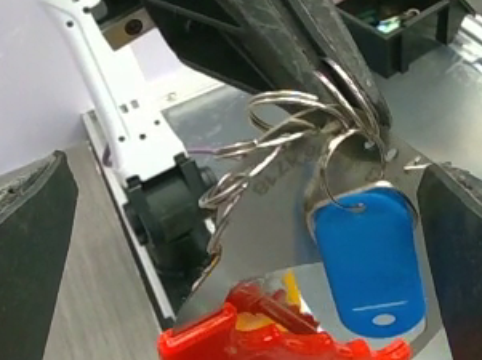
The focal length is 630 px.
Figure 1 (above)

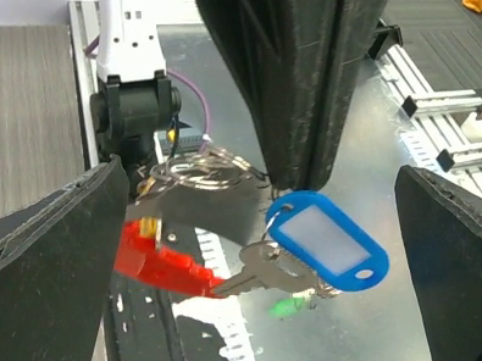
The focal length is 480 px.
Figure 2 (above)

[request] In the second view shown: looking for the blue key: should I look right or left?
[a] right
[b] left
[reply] a
